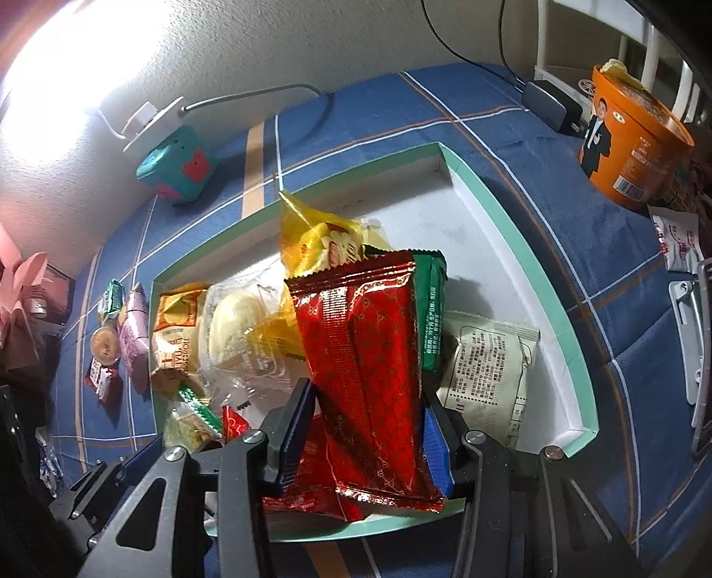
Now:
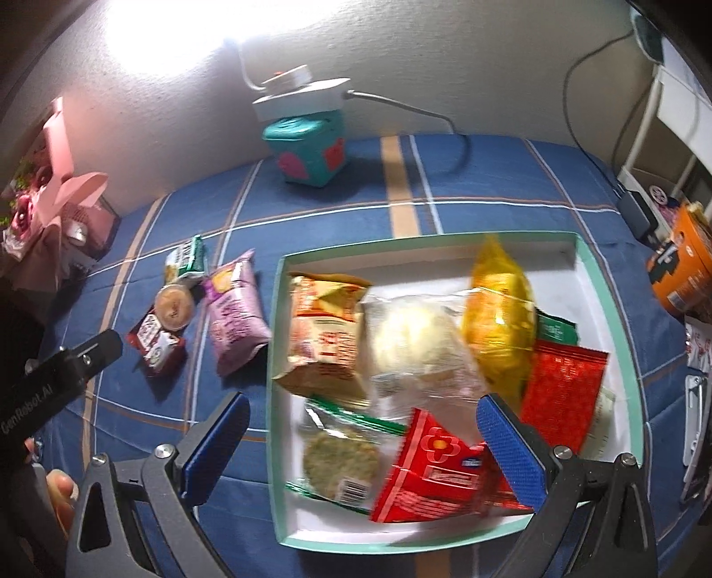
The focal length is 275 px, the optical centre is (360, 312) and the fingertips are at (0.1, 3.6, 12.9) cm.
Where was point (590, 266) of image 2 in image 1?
[465, 175]
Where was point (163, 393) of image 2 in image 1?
[116, 419]
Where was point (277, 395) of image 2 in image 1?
[161, 401]
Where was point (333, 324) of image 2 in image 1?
[173, 333]
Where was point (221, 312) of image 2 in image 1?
[124, 341]
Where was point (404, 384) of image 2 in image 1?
[212, 375]
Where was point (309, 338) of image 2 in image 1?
[157, 349]
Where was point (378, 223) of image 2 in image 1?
[231, 217]
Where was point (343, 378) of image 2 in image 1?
[184, 379]
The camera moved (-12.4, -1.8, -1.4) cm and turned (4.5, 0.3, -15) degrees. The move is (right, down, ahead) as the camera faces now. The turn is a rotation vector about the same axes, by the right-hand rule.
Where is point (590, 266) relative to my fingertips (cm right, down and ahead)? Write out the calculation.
Match in image 1: (465, 175)
Lens distortion: too large to triangulate
Estimated depth ≈ 19.2 cm
Right of the camera ≈ 22.1 cm
Down from the camera ≈ -4.5 cm
From the fingertips = (right, down, depth) − fingertips = (22.1, -4.5, 19.2) − (0.1, 3.6, 12.9) = (22.0, -8.1, 6.3) cm
Between the fingers? no
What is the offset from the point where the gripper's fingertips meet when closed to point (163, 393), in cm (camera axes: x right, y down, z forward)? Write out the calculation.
Match in image 1: (116, 419)
Lens distortion: too large to triangulate
Estimated depth ≈ 22.0 cm
Right of the camera ≈ -20.3 cm
Down from the camera ≈ 8.3 cm
From the fingertips = (right, down, depth) − fingertips = (-20.3, 8.3, 22.0) − (0.1, 3.6, 12.9) = (-20.4, 4.7, 9.1) cm
Between the fingers? no
